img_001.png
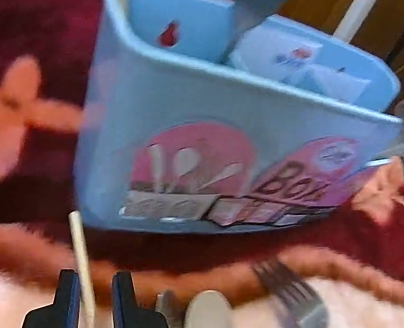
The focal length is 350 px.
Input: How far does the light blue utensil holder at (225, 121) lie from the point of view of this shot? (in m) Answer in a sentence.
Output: The distance between the lens and the light blue utensil holder at (225, 121) is 0.13 m.
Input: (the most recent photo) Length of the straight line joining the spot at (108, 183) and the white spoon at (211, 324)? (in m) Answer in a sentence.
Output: Taking depth into account, the spot at (108, 183) and the white spoon at (211, 324) are 0.08 m apart.
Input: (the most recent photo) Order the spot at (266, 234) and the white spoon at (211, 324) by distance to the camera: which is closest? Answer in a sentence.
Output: Of the spot at (266, 234) and the white spoon at (211, 324), the one in front from the camera's view is the white spoon at (211, 324).
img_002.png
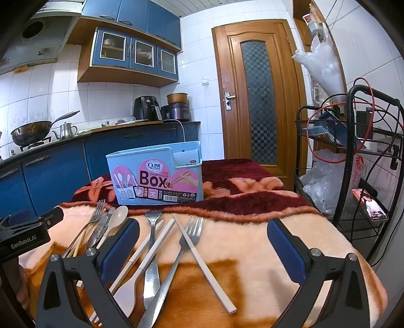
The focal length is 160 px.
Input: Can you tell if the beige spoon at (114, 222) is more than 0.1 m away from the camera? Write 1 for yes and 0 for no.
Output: 1
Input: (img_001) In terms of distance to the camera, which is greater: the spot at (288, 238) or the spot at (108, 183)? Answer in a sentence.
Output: Given the spot at (288, 238) and the spot at (108, 183), the farther one from the lens is the spot at (288, 238).
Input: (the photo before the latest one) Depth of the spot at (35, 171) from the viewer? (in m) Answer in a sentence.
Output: Along the camera's viewing axis, the spot at (35, 171) is 0.18 m out.
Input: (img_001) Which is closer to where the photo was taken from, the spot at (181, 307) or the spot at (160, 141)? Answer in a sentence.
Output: Out of the spot at (181, 307) and the spot at (160, 141), closest to the camera is the spot at (160, 141).
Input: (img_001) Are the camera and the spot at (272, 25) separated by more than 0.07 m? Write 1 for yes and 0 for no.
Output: 1
